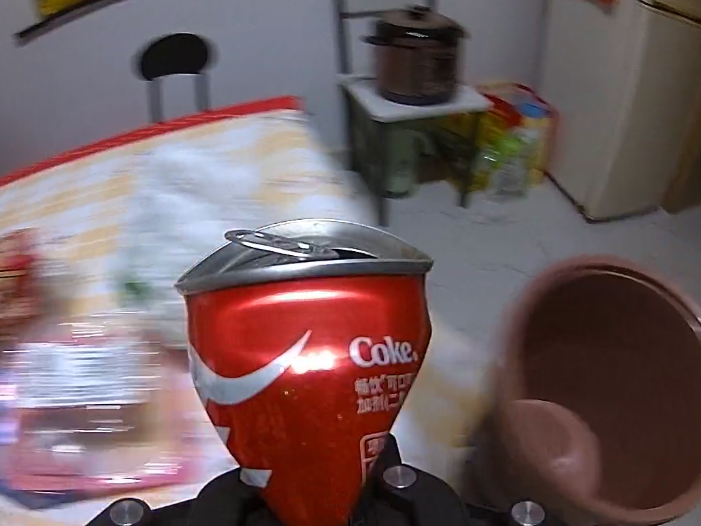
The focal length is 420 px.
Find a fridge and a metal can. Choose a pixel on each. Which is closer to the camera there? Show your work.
Fridge: pixel (624, 71), depth ~ 90.5 cm
Metal can: pixel (307, 316), depth ~ 6.8 cm
Comparison: 6.8 < 90.5
Answer: metal can
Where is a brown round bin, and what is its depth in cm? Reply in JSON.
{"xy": [613, 421], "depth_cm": 40.3}
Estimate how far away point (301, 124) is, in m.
0.49
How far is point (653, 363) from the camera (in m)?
0.34
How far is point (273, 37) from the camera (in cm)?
120.8
